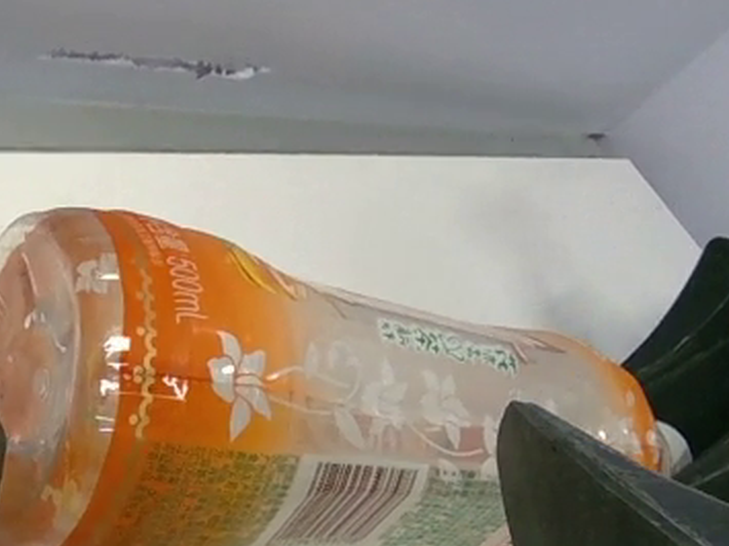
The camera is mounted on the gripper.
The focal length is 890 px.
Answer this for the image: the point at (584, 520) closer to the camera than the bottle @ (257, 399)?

Yes

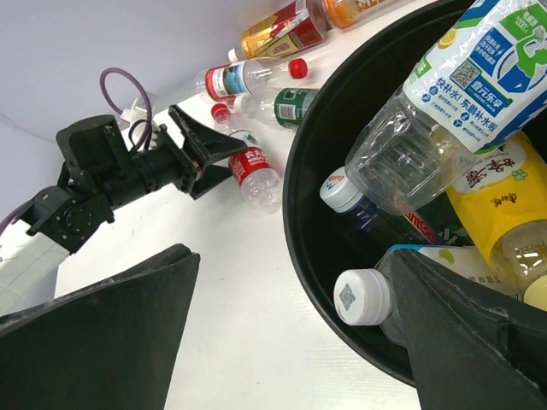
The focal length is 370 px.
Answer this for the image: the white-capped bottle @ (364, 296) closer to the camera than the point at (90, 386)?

No

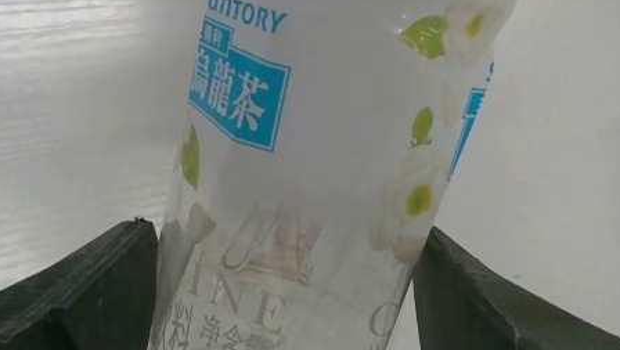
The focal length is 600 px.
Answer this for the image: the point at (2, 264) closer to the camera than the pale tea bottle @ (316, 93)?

No

